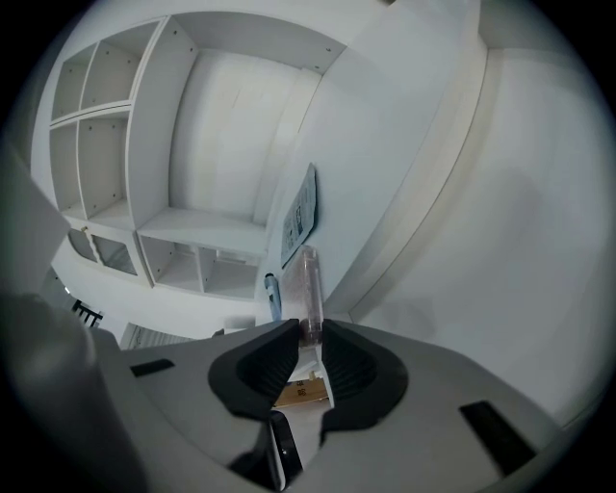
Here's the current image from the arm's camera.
### Who is nearer to the camera, pixel [231, 343] or pixel [285, 208]?
Pixel [231, 343]

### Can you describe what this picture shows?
A fisheye view over a gripper shows a few small items, including a flat packet and a clear plastic object, on a pale surface near an open storage unit.

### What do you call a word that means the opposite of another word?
An antonym

### With pixel [278, 238] as zero, what's the depth of pixel [213, 128]?
0.066 m

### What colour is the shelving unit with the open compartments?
The shelving unit is white.

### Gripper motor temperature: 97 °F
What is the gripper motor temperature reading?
97 °F

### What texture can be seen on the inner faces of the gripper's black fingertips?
The black fingertips have a ribbed texture.

